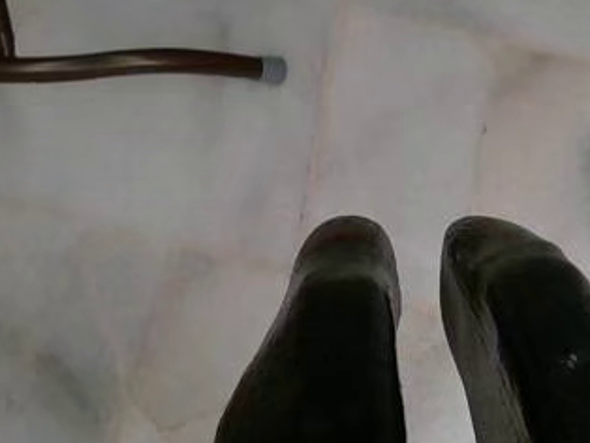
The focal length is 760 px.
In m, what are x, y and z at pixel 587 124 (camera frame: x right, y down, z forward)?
(0.264, -0.087, 0.669)

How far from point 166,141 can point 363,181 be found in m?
0.192

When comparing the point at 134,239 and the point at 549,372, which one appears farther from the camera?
the point at 134,239

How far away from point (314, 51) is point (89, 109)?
0.227 m

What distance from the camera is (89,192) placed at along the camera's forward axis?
0.731 m

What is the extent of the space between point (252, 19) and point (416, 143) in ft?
0.672

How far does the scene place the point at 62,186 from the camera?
737 millimetres

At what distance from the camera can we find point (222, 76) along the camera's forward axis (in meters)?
0.682

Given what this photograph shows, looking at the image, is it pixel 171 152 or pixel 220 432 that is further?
pixel 171 152

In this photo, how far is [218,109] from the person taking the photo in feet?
2.381

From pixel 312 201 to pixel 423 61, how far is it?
169mm

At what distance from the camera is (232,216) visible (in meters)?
0.703

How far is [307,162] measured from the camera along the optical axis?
702mm

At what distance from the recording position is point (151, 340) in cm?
69.3

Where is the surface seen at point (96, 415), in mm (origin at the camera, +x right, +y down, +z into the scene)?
(-174, 171, 688)

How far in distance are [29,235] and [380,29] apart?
15.22 inches

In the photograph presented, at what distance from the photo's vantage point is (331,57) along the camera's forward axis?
0.719 m

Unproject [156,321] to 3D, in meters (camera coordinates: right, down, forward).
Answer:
(-0.123, 0.090, 0.696)

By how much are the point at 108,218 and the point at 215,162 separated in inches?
4.46

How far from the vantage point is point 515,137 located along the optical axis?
2.220 ft
